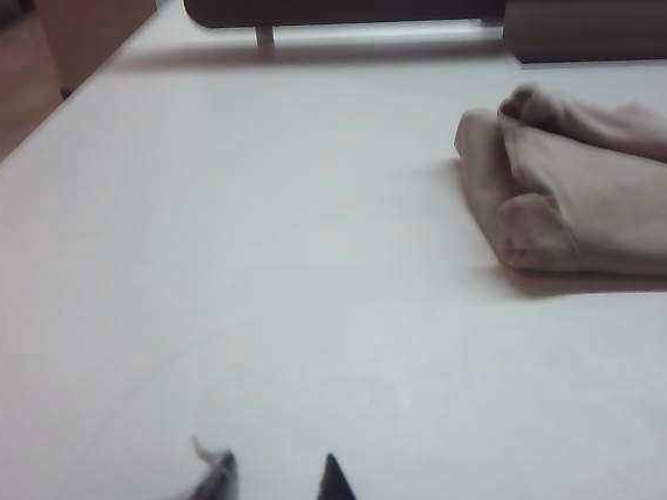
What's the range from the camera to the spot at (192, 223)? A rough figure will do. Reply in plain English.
The spot at (192, 223) has a depth from the camera of 38 cm.

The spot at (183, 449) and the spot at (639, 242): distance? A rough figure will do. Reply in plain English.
Between the spot at (183, 449) and the spot at (639, 242), the distance is 27 cm.

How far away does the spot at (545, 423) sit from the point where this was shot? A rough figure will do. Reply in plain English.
The z-distance from the camera to the spot at (545, 423) is 23 cm.

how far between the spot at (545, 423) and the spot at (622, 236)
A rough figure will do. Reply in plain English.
The direct distance between the spot at (545, 423) and the spot at (622, 236) works out to 13 cm.

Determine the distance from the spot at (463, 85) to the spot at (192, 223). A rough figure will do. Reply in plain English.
The spot at (463, 85) and the spot at (192, 223) sit about 35 cm from each other.

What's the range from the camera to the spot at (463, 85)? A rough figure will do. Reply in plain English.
Along the camera's viewing axis, the spot at (463, 85) is 58 cm out.

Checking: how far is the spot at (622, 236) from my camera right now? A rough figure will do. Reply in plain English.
The camera's distance to the spot at (622, 236) comes out to 30 cm.

